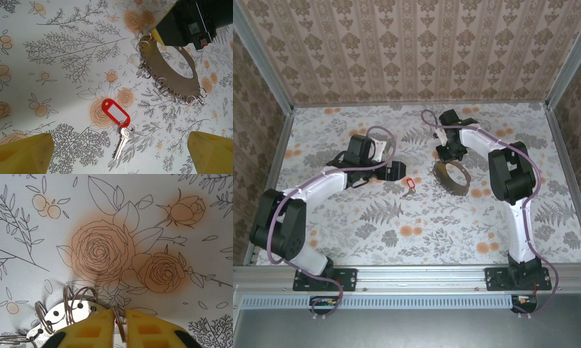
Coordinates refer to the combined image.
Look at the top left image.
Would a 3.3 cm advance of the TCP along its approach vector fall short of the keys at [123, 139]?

yes

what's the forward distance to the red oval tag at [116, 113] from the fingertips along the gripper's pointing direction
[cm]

Approx. 9.7 cm.

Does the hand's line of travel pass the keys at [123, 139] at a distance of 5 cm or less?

no

